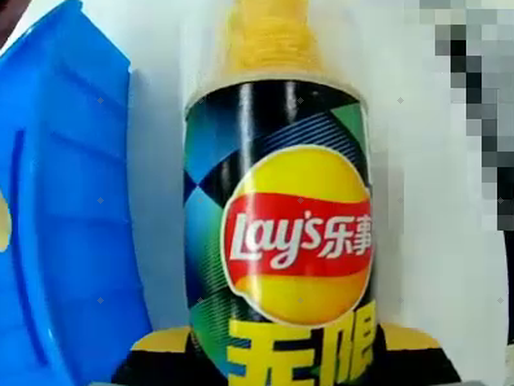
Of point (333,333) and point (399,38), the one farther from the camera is point (399,38).
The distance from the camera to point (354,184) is 0.070 metres.
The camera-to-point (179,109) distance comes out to 0.150 metres.
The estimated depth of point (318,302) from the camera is 0.062 metres.
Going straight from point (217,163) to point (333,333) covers 0.054 metres.
